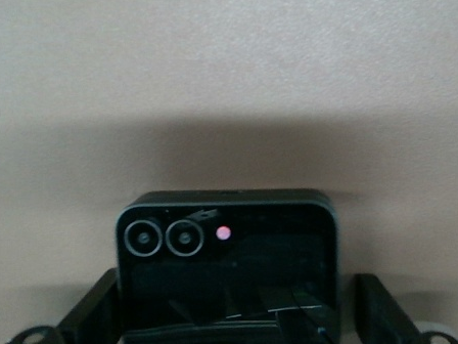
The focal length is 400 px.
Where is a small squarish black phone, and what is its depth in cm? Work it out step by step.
Position in the image: (227, 277)
Edge pixels: (118, 283), (336, 279)
Size in pixels = √((336 - 118)² + (283 - 279)²) = 218 px
Physical size ≈ 6.9 cm
Depth = focal length · physical size / size in pixels = 400 · 6.9 / 218 = 12.7 cm
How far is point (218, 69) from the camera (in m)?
0.13
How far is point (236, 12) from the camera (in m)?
0.13
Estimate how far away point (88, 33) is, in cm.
13.3
